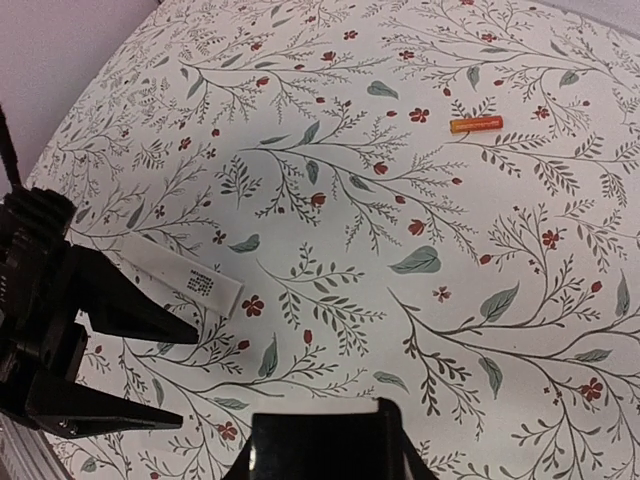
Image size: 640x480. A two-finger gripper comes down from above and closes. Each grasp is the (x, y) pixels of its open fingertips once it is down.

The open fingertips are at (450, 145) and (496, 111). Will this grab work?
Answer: No

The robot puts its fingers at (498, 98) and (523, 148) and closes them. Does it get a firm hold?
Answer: No

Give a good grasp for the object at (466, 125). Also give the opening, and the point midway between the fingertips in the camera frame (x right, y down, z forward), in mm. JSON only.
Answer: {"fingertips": [[470, 114], [479, 142]], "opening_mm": 29, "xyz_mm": [121, -87, 241]}

